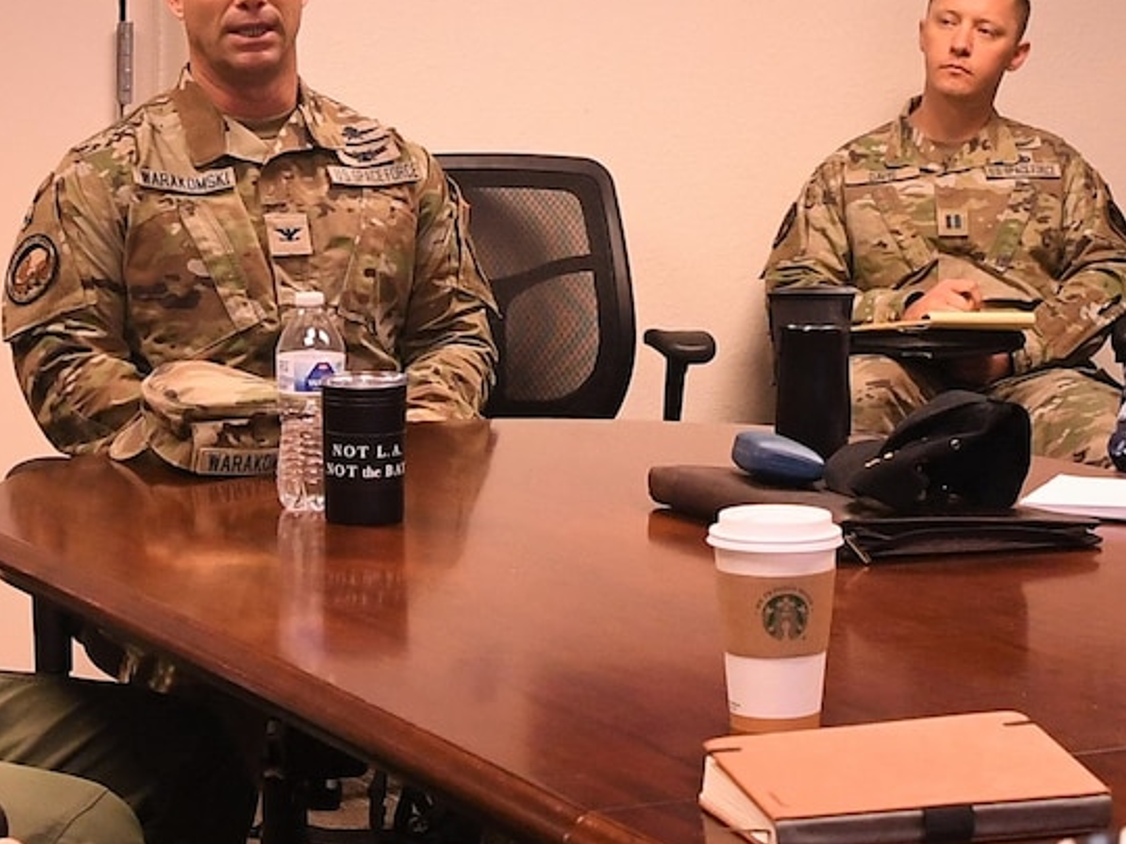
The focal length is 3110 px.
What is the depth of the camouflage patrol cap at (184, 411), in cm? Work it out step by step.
Edge pixels: (114, 444), (278, 444)
True size ≈ 19.5 cm
Size in the image = 278 - 114 = 164 px
Depth = focal length * true size / size in the image = 3110 * 19.5 / 164 = 369.8 cm
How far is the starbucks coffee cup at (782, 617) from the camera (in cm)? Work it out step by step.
Edge pixels: (771, 503), (793, 728)
True size ≈ 16.3 cm
Size in the image = sqrt((793 - 771)^2 + (728 - 503)^2) = 226 px
Depth = focal length * true size / size in the image = 3110 * 16.3 / 226 = 224.3 cm
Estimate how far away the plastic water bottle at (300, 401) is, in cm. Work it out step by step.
Edge pixels: (319, 289), (289, 514)
True size ≈ 25.3 cm
Size in the image = sqrt((319 - 289)^2 + (514 - 289)^2) = 227 px
Depth = focal length * true size / size in the image = 3110 * 25.3 / 227 = 346.6 cm
